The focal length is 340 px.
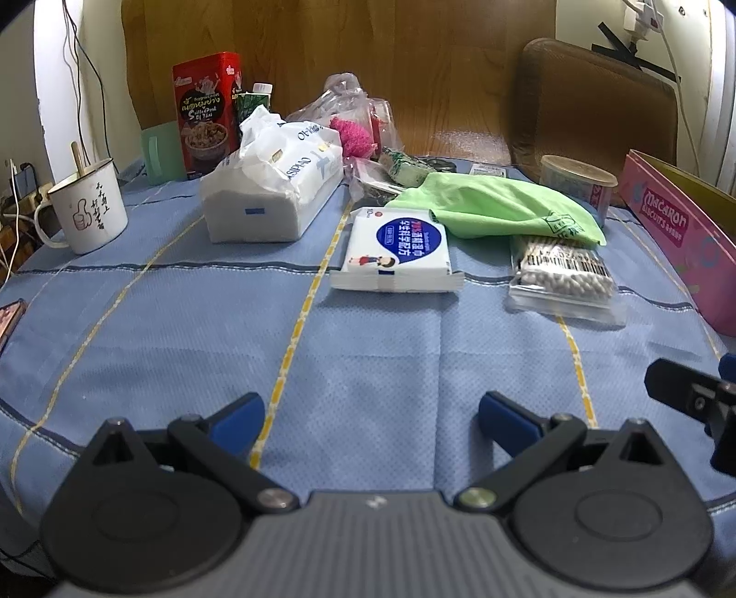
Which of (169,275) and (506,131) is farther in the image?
(506,131)

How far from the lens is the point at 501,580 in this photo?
0.037 meters

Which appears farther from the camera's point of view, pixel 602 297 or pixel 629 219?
pixel 629 219

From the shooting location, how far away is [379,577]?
39mm

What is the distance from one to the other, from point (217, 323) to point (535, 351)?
0.597 ft

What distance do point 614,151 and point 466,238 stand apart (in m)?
0.450

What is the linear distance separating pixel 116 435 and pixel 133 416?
0.292 ft

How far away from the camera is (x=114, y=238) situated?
0.290 meters

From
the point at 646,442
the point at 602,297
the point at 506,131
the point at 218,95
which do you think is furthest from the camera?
the point at 506,131

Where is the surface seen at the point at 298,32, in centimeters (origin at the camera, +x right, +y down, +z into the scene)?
(-12.4, -44.8, 39.6)

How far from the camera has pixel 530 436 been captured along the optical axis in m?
0.093

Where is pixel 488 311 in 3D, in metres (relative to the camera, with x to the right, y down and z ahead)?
(0.066, -0.002, 0.193)

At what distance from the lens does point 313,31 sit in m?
0.396

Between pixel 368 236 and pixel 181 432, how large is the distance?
185mm

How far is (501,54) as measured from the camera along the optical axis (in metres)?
0.402

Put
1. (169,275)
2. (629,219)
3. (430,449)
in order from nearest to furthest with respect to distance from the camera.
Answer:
1. (430,449)
2. (169,275)
3. (629,219)

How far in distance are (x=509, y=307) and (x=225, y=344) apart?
6.55 inches

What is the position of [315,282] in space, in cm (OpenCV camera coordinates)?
(-3.9, -2.0, 21.5)

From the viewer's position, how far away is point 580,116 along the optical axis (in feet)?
1.362

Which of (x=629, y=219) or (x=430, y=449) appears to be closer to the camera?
(x=430, y=449)

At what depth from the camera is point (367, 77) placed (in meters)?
0.451

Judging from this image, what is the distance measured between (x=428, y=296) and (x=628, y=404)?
13.2 cm

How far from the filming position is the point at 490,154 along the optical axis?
0.480 metres
